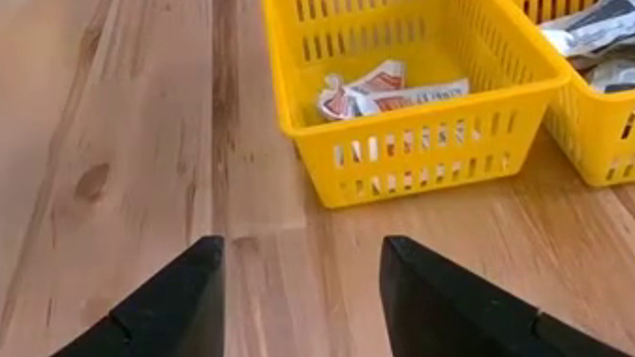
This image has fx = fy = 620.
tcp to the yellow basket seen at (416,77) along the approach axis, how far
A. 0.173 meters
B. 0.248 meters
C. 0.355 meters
B.
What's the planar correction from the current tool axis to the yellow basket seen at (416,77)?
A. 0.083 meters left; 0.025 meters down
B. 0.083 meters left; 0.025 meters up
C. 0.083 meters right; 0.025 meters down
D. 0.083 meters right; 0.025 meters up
C.
